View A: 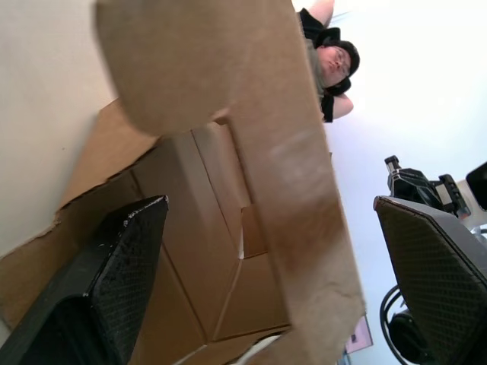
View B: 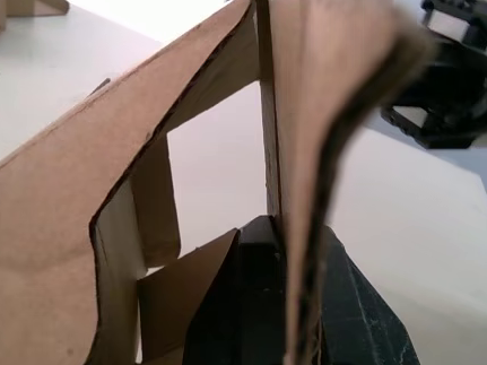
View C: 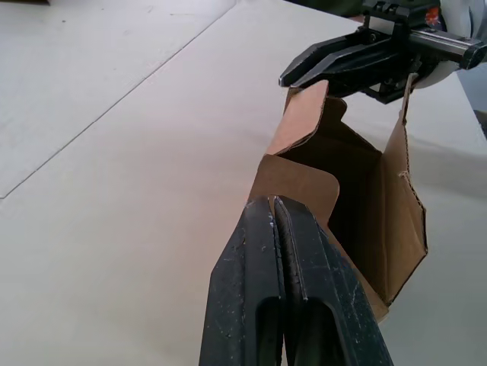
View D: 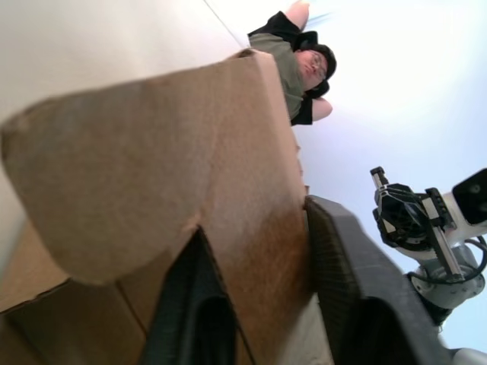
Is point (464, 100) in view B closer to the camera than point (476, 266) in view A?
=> Nope.
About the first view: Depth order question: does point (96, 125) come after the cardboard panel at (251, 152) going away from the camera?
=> Yep.
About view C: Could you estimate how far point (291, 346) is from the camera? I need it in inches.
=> Roughly 2.4 in.
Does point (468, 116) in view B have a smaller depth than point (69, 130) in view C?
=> Yep.
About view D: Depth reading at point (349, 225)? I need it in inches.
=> Roughly 2.7 in.
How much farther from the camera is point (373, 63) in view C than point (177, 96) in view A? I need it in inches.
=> 4.2 in.
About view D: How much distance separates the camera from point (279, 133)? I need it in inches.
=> Roughly 3.2 in.
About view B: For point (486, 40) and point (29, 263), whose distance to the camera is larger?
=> Point (486, 40).
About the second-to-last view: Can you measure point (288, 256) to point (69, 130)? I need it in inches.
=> Roughly 10.4 in.
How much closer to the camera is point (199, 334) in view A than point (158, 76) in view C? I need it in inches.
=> 9.1 in.
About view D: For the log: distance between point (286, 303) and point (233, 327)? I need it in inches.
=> Roughly 0.6 in.
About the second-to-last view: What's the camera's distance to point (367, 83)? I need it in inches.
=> Roughly 6.8 in.
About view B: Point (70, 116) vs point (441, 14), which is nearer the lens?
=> Point (70, 116).
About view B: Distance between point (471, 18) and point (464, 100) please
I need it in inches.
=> Roughly 1.3 in.
